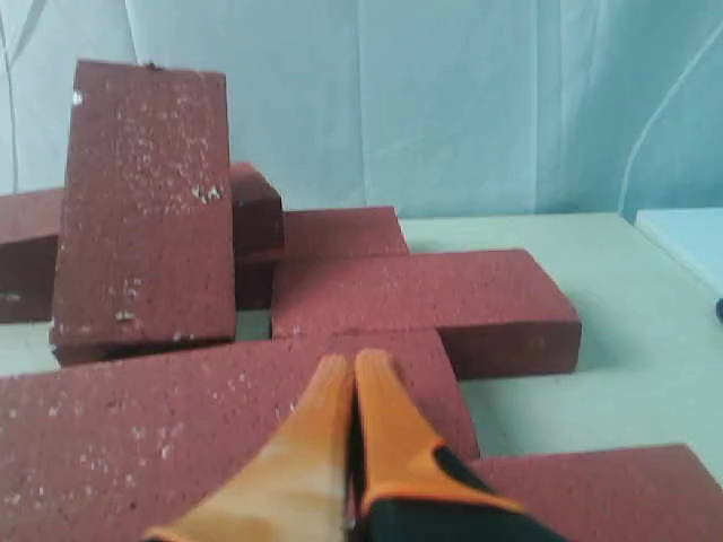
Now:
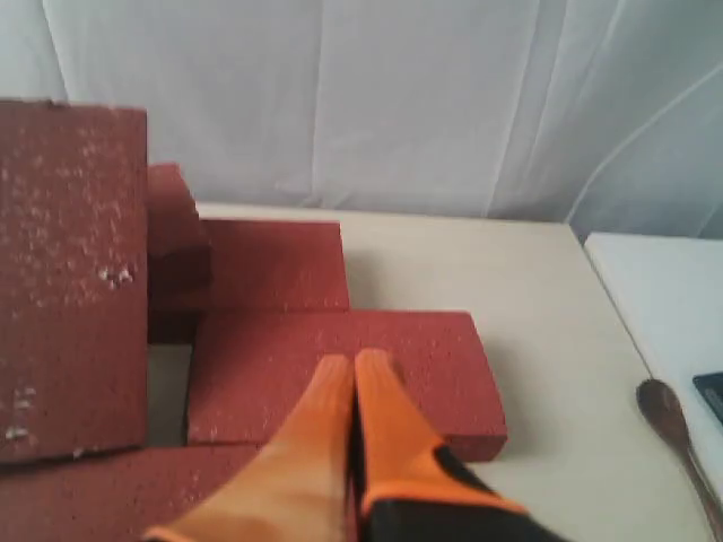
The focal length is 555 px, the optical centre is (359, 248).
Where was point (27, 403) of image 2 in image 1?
[134, 292]
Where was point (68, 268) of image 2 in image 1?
[167, 185]
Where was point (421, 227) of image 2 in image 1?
[470, 222]
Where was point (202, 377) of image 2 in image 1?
[281, 297]
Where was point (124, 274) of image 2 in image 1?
[213, 192]
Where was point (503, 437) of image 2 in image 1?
[577, 325]
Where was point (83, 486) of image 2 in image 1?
[180, 363]
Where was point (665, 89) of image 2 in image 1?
[671, 65]
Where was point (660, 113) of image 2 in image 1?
[672, 89]
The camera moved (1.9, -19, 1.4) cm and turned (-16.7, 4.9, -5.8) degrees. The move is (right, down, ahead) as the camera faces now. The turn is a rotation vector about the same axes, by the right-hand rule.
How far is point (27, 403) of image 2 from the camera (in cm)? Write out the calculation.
Same point in image 1: (134, 292)
Lens distortion: small
Without the rotation = (134, 292) rotated by (16.7, -4.9, 5.8) degrees = (74, 100)
Disparity in y = 100 - 403 = -303 px
Pixels from centre = 100 - 248 = -148 px
Depth = (focal length × move down - pixels from centre × move ahead) / disparity = (555 × (-19) - (-148) × 1.4) / (-303) = (-10545 - (-207.2)) / (-303) = -10337.8 / (-303) = 34.1 cm
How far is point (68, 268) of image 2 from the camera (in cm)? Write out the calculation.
Same point in image 1: (167, 185)
Lens distortion: small
Without the rotation = (167, 185) rotated by (16.7, -4.9, 5.8) degrees = (109, -20)
Disparity in y = -20 - 268 = -288 px
Pixels from centre = -20 - 248 = -268 px
Depth = (focal length × move down - pixels from centre × move ahead) / disparity = (555 × (-19) - (-268) × 1.4) / (-288) = (-10545 - (-375.2)) / (-288) = -10169.8 / (-288) = 35.3 cm
